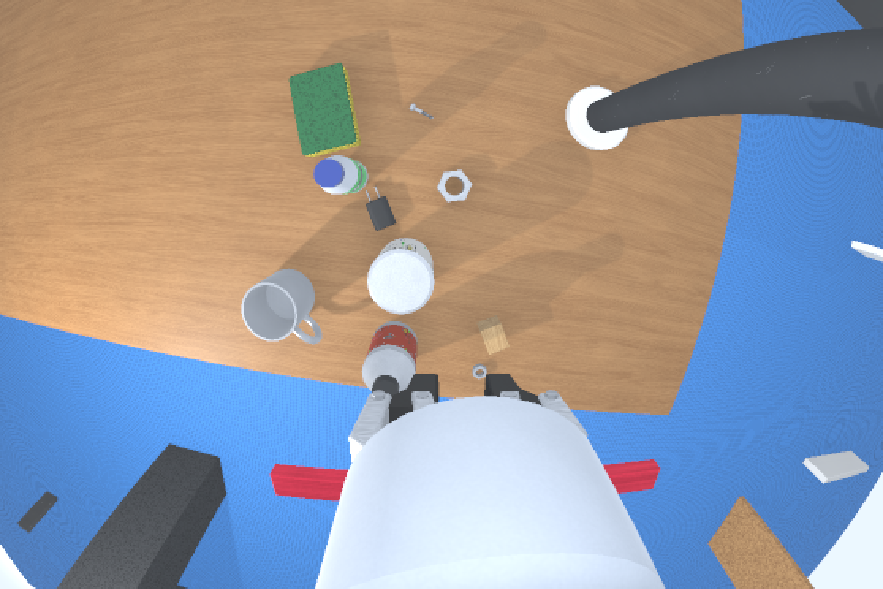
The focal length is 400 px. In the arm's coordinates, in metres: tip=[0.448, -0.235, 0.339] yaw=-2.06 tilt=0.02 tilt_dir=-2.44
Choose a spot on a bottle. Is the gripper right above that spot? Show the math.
Bottle: at (391, 358)
Where the gripper would land: (437, 248)
Gap right in the picture ≈ -0.055 m
Gap up in the picture ≈ -0.110 m
Picture right, in the arm's axes = (cos(yaw), sin(yaw)) = (cos(-2.06), sin(-2.06)) = (-0.470, -0.883)
Picture up, in the arm's axes = (-sin(yaw), cos(yaw)) = (0.883, -0.470)
Move = gap right · picture right + gap up · picture up = -0.055 · (-0.470, -0.883) + (-0.110) · (0.883, -0.470) = (-0.071, 0.100) m
New position = tip + move = (0.448, -0.235) + (-0.071, 0.100) = (0.377, -0.135) m
Length of the move = √((-0.071)² + 0.100²) = 0.123 m
Lined up (within 0.02 m)? 0.123 ≥ 0.02, so no
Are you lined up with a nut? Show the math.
Nut: at (464, 182)
Where the gripper would land: (437, 248)
Gap right in the picture ≈ 0.034 m
Gap up in the picture ≈ 0.089 m
Picture right, in the arm's axes = (cos(yaw), sin(yaw)) = (cos(-2.06), sin(-2.06)) = (-0.470, -0.883)
Picture up, in the arm's axes = (-sin(yaw), cos(yaw)) = (0.883, -0.470)
Move = gap right · picture right + gap up · picture up = 0.034 · (-0.470, -0.883) + 0.089 · (0.883, -0.470) = (0.063, -0.072) m
New position = tip + move = (0.448, -0.235) + (0.063, -0.072) = (0.511, -0.307) m
Length of the move = √(0.063² + (-0.072)²) = 0.096 m
Lined up (within 0.02 m)? 0.096 ≥ 0.02, so no
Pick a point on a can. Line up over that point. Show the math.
Can: at (402, 276)
Where the gripper would land: (437, 248)
Gap right in the picture ≈ -0.039 m
Gap up in the picture ≈ -0.013 m
Picture right, in the arm's axes = (cos(yaw), sin(yaw)) = (cos(-2.06), sin(-2.06)) = (-0.470, -0.883)
Picture up, in the arm's axes = (-sin(yaw), cos(yaw)) = (0.883, -0.470)
Move = gap right · picture right + gap up · picture up = -0.039 · (-0.470, -0.883) + (-0.013) · (0.883, -0.470) = (0.007, 0.041) m
New position = tip + move = (0.448, -0.235) + (0.007, 0.041) = (0.455, -0.194) m
Length of the move = √(0.007² + 0.041²) = 0.042 m
Lined up already (within 0.02 m)? 0.042 ≥ 0.02, so no
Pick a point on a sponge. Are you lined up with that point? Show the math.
Sponge: at (325, 110)
Where the gripper would land: (437, 248)
Gap right in the picture ≈ -0.138 m
Gap up in the picture ≈ 0.187 m
Picture right, in the arm's axes = (cos(yaw), sin(yaw)) = (cos(-2.06), sin(-2.06)) = (-0.470, -0.883)
Picture up, in the arm's axes = (-sin(yaw), cos(yaw)) = (0.883, -0.470)
Move = gap right · picture right + gap up · picture up = -0.138 · (-0.470, -0.883) + 0.187 · (0.883, -0.470) = (0.230, 0.034) m
New position = tip + move = (0.448, -0.235) + (0.230, 0.034) = (0.678, -0.201) m
Length of the move = √(0.230² + 0.034²) = 0.232 m
Lined up (within 0.02 m)? 0.232 ≥ 0.02, so no
